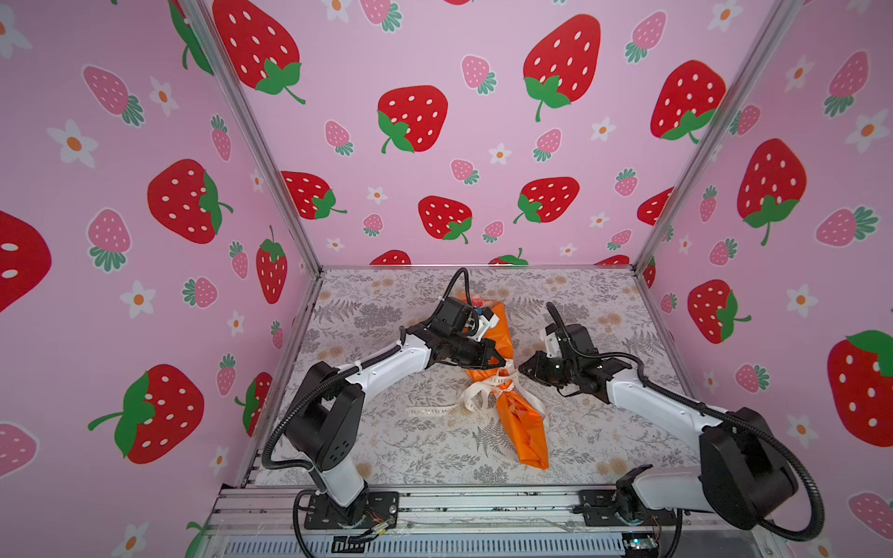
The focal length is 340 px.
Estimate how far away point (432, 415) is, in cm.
88.9
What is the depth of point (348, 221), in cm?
112.3
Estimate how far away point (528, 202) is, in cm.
107.9
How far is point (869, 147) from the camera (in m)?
0.56
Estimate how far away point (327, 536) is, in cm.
72.8
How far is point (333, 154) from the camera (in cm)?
95.2
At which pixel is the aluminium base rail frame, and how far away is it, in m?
(248, 521), 0.743 m
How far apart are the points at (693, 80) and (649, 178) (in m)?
0.26
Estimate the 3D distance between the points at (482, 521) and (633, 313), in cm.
77.6
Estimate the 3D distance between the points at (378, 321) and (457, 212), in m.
0.44
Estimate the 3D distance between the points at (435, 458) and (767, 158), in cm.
102.7
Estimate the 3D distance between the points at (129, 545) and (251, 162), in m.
0.85
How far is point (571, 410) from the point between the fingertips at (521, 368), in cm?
18.3
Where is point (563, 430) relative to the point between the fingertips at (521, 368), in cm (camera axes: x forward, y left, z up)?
-0.9, -10.7, -15.6
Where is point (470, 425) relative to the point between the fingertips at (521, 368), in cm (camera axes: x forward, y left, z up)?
-0.2, 13.0, -14.6
